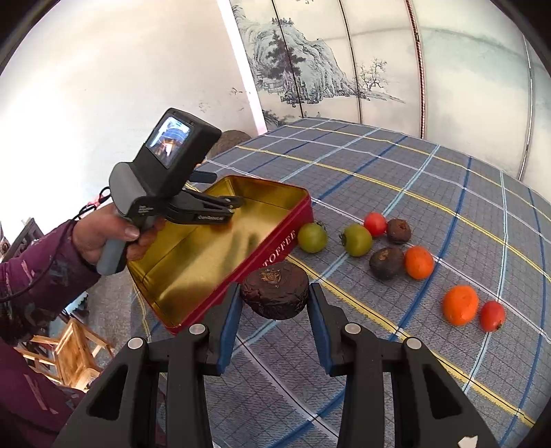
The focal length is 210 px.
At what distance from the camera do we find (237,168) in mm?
500

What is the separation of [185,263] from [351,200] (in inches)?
10.58

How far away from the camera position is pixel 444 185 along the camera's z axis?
291mm

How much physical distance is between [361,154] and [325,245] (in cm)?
29.9

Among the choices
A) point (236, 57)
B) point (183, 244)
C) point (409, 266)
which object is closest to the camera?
point (409, 266)

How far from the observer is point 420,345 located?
0.054m

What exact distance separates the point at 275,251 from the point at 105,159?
171.0 centimetres

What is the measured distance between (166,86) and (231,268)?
1.695m

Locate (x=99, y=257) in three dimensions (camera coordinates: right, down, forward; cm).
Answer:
(-20.8, 2.7, 18.7)

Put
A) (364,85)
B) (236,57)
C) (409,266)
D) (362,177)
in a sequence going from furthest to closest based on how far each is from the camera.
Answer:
(236,57) > (364,85) > (362,177) > (409,266)

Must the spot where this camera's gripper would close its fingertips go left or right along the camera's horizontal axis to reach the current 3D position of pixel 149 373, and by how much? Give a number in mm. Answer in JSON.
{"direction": "left", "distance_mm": 44}

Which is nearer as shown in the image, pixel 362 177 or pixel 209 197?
pixel 209 197

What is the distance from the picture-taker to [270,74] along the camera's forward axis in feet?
4.283

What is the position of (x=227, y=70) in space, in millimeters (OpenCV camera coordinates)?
(-408, -1412, 1386)

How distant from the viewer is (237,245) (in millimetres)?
294

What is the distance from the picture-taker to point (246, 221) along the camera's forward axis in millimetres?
329

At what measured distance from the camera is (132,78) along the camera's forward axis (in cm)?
98.3

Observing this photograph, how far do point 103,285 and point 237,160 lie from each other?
62.14 inches

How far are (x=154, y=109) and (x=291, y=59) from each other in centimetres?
108.1

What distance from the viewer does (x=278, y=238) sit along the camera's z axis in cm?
23.3

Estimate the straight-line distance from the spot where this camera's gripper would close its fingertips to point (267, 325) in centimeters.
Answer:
8.7

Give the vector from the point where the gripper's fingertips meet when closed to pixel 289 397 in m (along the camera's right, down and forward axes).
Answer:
(0.011, 0.099, 0.009)

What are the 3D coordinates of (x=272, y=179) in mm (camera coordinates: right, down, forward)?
(-3, -109, 412)

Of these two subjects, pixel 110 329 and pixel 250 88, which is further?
pixel 250 88

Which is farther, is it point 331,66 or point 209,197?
point 331,66

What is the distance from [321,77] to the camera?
1.058 meters

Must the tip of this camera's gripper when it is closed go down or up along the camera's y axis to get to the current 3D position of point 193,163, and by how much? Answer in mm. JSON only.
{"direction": "up", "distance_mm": 104}
